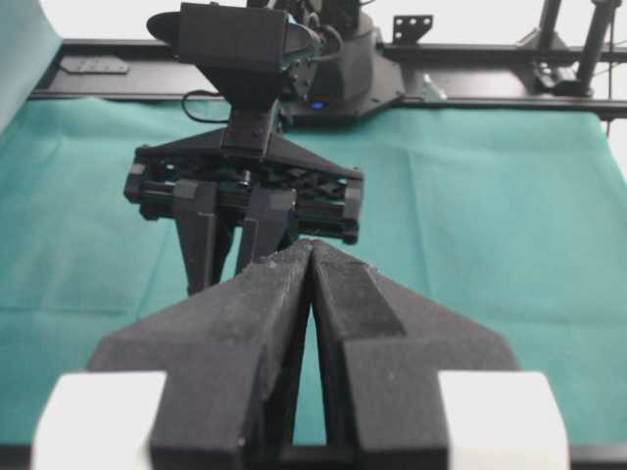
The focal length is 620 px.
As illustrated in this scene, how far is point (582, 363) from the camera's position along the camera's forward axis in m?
0.468

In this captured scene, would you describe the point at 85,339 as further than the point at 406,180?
No

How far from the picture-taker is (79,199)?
619mm

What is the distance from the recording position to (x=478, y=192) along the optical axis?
63.6 cm

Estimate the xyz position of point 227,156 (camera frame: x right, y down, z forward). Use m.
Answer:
(-0.039, -0.040, 0.328)

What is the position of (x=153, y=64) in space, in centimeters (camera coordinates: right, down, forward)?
(-20.4, -22.9, 85.4)

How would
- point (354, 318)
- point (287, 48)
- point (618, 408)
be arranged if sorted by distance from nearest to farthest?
point (354, 318), point (287, 48), point (618, 408)

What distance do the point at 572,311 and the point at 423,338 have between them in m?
0.500

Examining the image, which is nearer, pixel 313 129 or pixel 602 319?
pixel 602 319

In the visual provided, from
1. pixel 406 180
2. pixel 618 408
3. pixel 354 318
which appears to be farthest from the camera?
pixel 406 180

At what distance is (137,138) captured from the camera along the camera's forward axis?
705 millimetres

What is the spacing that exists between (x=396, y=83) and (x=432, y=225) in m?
0.274

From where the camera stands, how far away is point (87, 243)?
567 mm

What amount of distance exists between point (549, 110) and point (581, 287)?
1.034 ft

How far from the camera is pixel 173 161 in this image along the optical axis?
0.337 m

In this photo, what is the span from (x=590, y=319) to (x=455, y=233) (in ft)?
0.458

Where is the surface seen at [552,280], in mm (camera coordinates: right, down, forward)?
(215, 43, 537)

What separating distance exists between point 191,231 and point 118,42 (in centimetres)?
66.3

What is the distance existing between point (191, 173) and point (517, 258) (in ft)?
1.113

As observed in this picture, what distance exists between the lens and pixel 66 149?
2.249 ft

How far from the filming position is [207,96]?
2.559ft

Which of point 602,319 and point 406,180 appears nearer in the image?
point 602,319

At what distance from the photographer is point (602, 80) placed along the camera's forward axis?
33.34 inches
